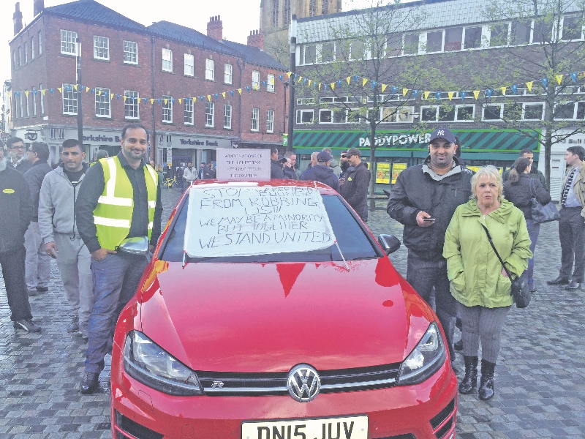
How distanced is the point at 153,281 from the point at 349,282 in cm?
116

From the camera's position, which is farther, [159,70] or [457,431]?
[159,70]

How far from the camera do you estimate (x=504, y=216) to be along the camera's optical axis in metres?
3.47

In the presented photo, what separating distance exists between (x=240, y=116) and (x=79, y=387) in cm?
3756

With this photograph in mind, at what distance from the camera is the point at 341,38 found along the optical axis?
21.6 metres

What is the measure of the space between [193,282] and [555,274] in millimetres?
7508

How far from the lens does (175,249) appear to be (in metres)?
3.24

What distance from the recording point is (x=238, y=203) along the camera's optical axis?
3.60 metres

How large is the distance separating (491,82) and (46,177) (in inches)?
688

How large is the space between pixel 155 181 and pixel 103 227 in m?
0.62

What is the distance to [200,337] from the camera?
226 cm

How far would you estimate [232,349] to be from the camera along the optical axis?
2.20 metres

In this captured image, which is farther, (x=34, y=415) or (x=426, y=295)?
(x=426, y=295)

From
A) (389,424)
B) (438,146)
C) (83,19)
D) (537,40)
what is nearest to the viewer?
(389,424)

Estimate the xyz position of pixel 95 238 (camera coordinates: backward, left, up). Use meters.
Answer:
(-3.66, 1.49, -0.15)

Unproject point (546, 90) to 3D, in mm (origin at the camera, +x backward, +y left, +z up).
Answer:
(-17891, -9426, 4788)

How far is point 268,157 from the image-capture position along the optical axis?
22.8 feet

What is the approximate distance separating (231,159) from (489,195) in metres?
4.21

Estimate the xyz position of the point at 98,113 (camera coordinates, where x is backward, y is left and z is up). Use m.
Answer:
(-30.77, 12.38, 6.79)

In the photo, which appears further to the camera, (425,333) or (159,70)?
(159,70)

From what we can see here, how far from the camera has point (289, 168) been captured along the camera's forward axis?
35.4ft

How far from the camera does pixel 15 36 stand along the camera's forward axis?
34656 millimetres

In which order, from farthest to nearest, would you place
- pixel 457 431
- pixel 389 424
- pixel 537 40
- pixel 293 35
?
pixel 537 40 > pixel 293 35 > pixel 457 431 > pixel 389 424
